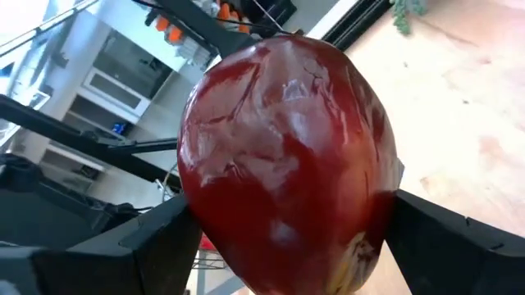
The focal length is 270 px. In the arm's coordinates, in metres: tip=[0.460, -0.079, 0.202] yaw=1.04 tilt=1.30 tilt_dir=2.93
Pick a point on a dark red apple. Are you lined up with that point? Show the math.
Dark red apple: at (289, 168)
Spot straight below the gripper: (289, 193)
Offset right in the picture ≈ 0.026 m
Offset up in the picture ≈ -0.021 m (measured parallel to the ground, though from here the point appears above the landing spot)
Picture right, in the arm's axes = (cos(yaw), sin(yaw)) = (cos(1.04), sin(1.04)) = (0.506, 0.862)
Picture up, in the arm's axes = (-sin(yaw), cos(yaw)) = (-0.862, 0.506)
Move = offset right * picture right + offset up * picture up = 0.026 * (0.506, 0.862) + (-0.021) * (-0.862, 0.506) = (0.031, 0.012) m
New position = tip + move = (0.460, -0.079) + (0.031, 0.012) = (0.491, -0.067) m
Length of the move = sqrt(0.031^2 + 0.012^2) = 0.033 m
Lined up (within 0.02 m)? 0.033 >= 0.02, so no
